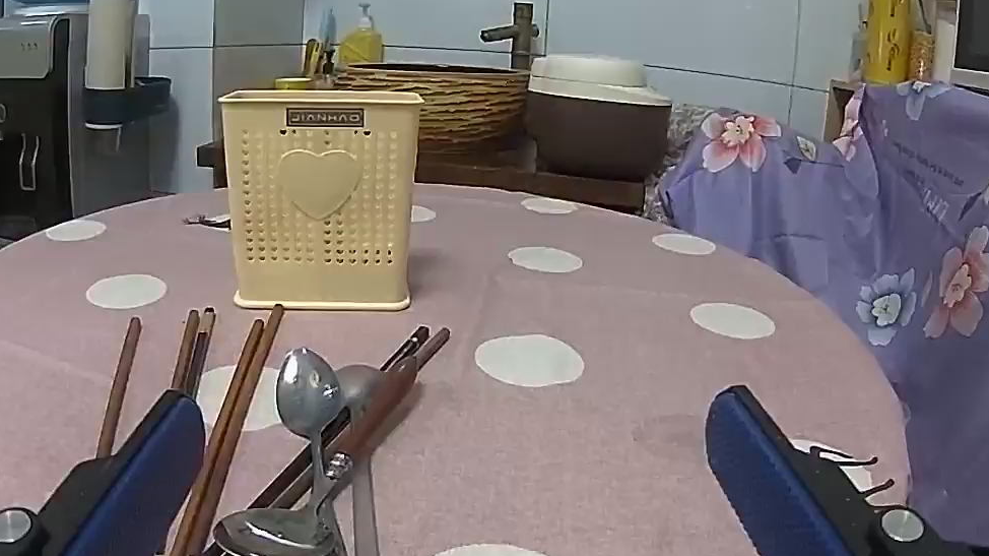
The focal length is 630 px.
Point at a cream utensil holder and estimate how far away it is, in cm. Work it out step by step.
Location: (319, 167)
Edge pixels: (321, 91), (321, 308)
Size in the image = 308 - 91 = 217 px
Actual size ≈ 15.7 cm
Depth = focal length · actual size / size in the image = 630 · 15.7 / 217 = 45.6 cm
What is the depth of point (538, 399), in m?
0.348
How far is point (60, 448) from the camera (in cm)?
25.7
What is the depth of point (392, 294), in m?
0.457
